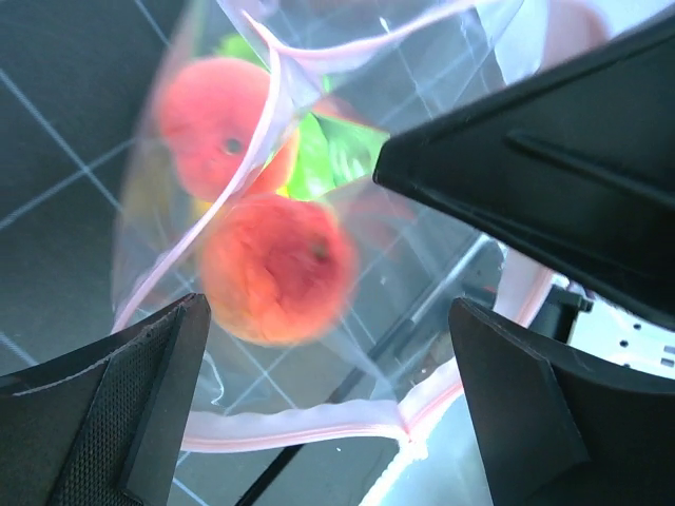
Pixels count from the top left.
Does the camera see pixel <111, 394> at a greater distance than pixel <210, 480>? Reply YES or NO.
NO

Has pixel <600, 336> got more than 10 cm of space between it and the camera? Reply YES or NO.
YES

Estimate depth: pixel <171, 313>.
roughly 12.2 cm

Measure pixel <171, 313> to pixel <600, 336>, straight line.
roughly 35.0 cm

In this picture, how far from the camera is pixel <103, 57>?
roughly 28.8 cm

